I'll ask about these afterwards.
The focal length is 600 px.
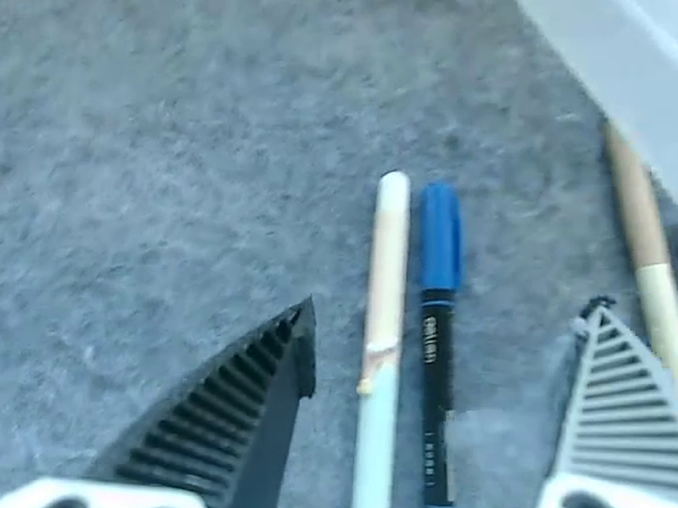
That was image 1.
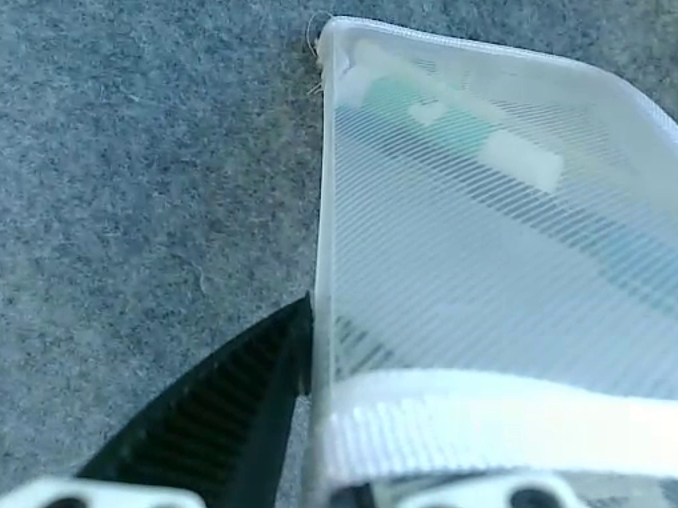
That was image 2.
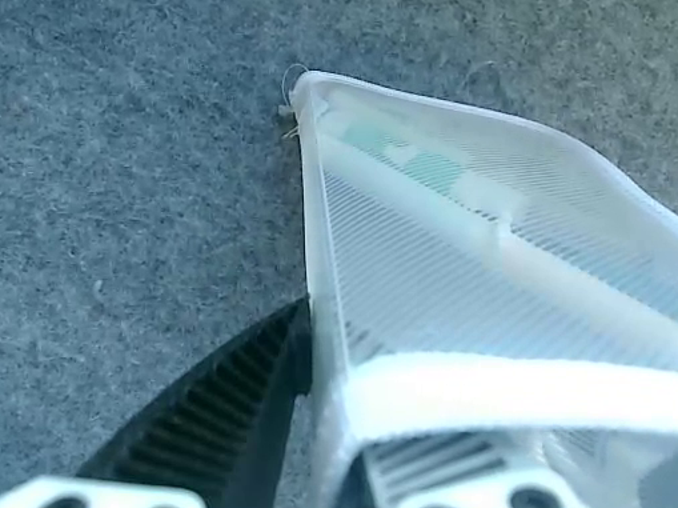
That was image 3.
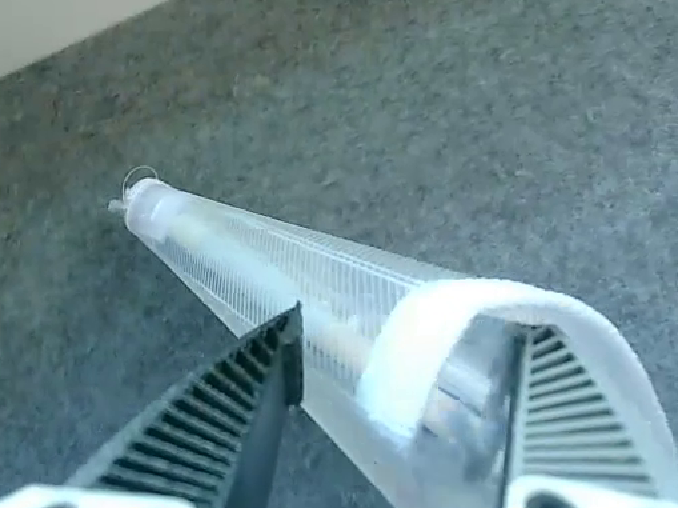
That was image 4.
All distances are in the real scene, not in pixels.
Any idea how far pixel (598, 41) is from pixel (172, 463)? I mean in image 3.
Close to 12.2 inches.
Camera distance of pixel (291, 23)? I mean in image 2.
It's about 10.2 inches away.
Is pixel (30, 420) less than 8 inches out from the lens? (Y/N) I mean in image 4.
N
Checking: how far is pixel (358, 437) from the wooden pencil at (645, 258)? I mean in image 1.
Looks like 4.9 inches.
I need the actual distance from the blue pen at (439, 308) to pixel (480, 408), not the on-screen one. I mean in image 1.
I get 1.5 inches.
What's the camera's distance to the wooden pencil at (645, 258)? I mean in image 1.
Close to 8.8 inches.
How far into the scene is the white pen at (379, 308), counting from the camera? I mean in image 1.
Maybe 8.3 inches.
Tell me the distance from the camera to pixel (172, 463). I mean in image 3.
Looks like 3.4 inches.
